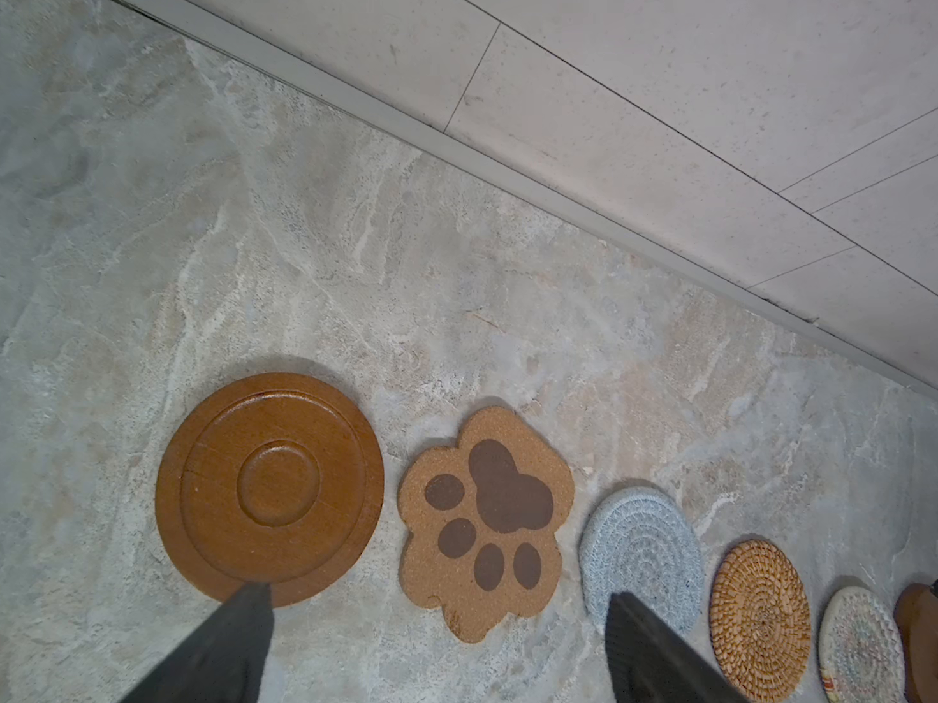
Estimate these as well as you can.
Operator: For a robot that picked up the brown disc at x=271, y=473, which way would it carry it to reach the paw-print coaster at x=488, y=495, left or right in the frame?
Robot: Right
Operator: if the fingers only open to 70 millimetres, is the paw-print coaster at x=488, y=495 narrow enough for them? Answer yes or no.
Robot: No
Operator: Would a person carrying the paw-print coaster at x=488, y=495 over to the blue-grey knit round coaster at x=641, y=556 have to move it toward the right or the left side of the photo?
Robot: Right
